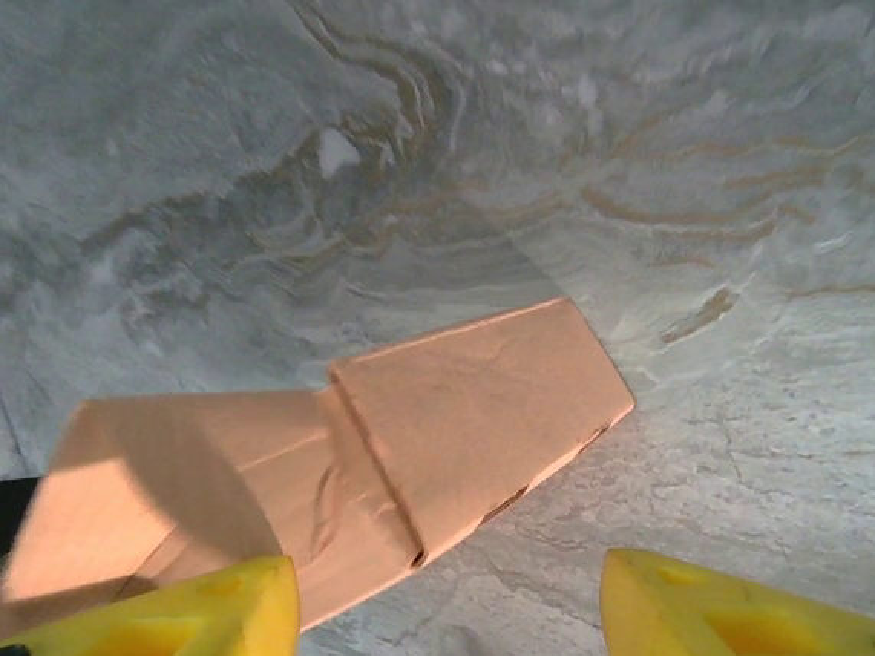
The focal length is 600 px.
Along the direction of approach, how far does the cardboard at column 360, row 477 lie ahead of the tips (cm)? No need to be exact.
That'd be 2 cm.
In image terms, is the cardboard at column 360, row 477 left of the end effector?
Yes.
